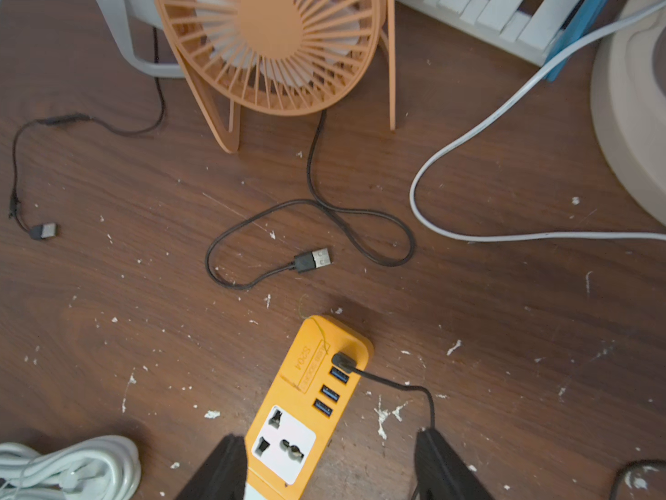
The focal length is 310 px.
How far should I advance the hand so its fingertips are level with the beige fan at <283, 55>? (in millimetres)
Approximately 170 mm.

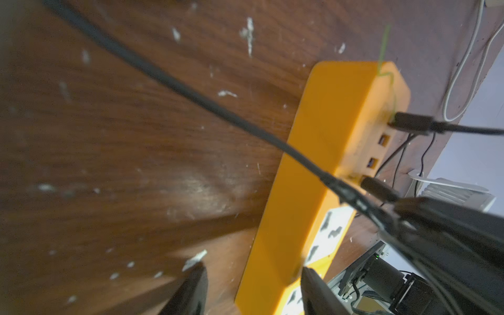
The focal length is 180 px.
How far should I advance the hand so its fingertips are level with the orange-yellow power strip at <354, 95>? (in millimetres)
Approximately 15 mm.

